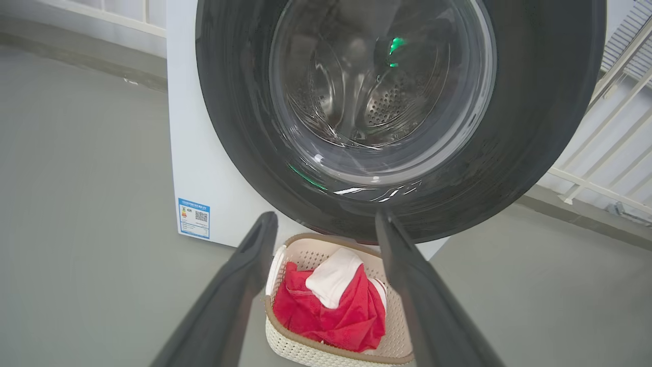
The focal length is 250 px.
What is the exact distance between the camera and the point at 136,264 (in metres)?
0.479

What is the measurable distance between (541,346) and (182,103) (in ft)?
3.671

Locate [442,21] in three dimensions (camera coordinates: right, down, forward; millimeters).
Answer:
(166, -251, 347)

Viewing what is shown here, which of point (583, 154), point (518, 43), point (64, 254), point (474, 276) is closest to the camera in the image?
point (518, 43)

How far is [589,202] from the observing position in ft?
4.828

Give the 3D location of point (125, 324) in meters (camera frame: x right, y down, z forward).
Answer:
(-0.342, 0.218, 0.404)

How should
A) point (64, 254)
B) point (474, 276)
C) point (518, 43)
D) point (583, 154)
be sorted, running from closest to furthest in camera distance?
point (518, 43)
point (64, 254)
point (474, 276)
point (583, 154)

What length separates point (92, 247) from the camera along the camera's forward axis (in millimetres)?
467

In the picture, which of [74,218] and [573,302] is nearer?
[74,218]

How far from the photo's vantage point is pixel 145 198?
0.589m

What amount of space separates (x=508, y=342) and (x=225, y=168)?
88.0 centimetres

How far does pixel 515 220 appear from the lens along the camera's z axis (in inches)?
50.71

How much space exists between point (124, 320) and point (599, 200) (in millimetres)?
2295

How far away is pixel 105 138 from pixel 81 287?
457mm

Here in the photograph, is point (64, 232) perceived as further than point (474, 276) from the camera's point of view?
No

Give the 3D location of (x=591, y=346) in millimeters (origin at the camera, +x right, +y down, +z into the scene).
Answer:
(919, 525, 799)

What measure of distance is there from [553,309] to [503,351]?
445 mm

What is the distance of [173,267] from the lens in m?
0.502

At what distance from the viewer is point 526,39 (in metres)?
0.311

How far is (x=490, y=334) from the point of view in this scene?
680 mm

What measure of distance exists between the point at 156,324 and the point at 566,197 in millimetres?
2028

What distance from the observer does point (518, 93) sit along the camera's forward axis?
34.2 centimetres

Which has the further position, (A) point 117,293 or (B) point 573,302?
(B) point 573,302
